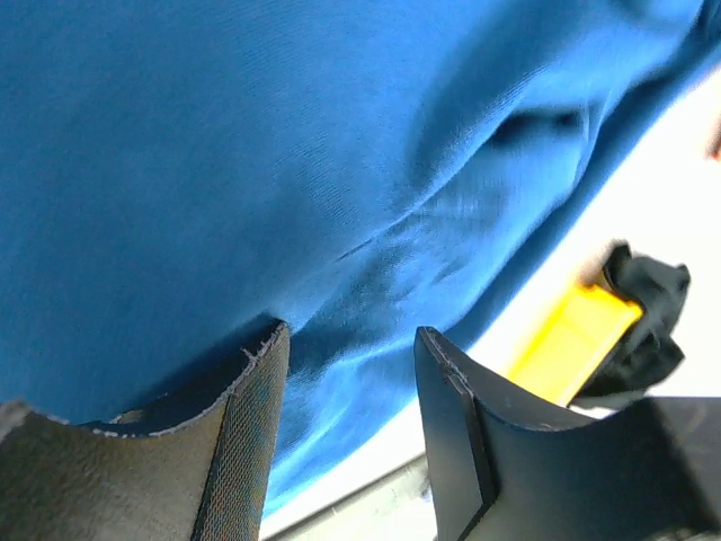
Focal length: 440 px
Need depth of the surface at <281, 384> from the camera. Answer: about 13.5cm
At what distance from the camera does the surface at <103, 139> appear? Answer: about 8.0cm
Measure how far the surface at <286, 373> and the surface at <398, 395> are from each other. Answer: about 8.4cm
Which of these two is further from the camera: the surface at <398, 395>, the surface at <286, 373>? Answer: the surface at <398, 395>
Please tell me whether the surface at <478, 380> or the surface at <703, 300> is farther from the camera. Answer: the surface at <703, 300>
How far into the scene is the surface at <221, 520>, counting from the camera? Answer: about 7.5cm
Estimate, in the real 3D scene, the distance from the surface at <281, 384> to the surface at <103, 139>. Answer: about 8.3cm
